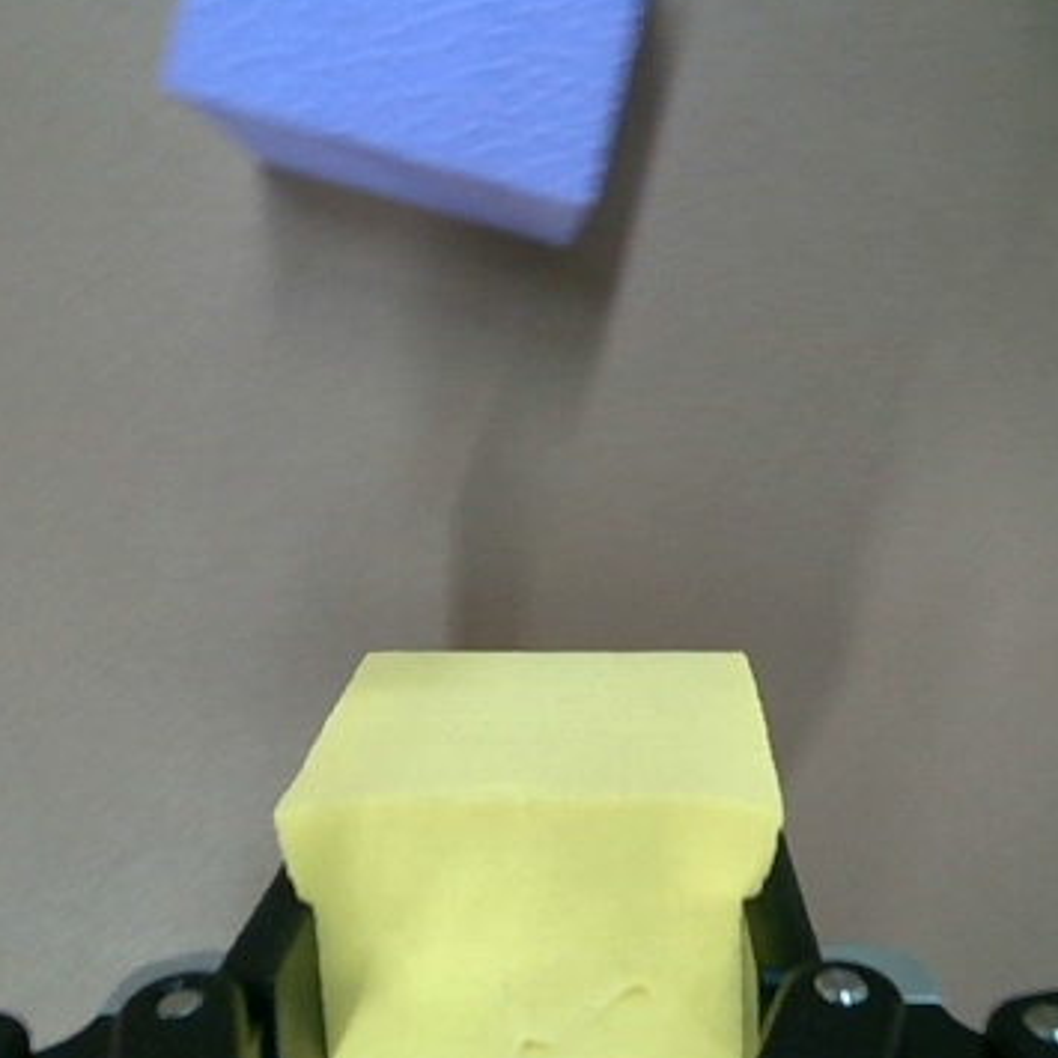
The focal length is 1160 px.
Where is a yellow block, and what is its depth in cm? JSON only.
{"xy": [526, 832], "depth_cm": 13.3}
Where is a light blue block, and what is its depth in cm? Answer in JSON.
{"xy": [412, 10], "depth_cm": 15.2}
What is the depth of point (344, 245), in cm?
21.1
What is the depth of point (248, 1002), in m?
0.118
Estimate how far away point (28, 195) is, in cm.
20.7
